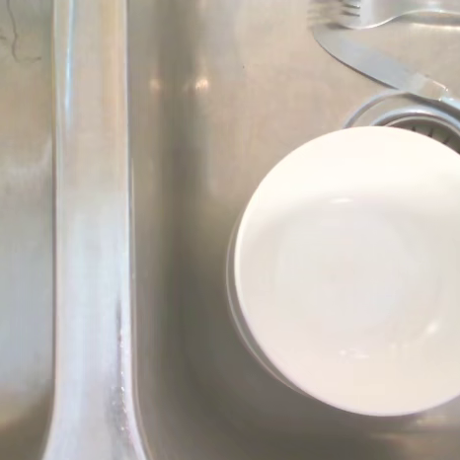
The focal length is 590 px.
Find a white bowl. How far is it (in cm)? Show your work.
Location: (371, 259)
Endpoints: (372, 127), (372, 414)
Span in pixels = 414 - 127 = 287 px
Actual span: about 13.8 cm
Depth = focal length * actual span / span in pixels = 590 * 13.8 / 287 = 28.4 cm
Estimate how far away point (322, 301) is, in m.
0.31
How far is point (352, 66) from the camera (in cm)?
40.4
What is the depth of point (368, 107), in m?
0.40
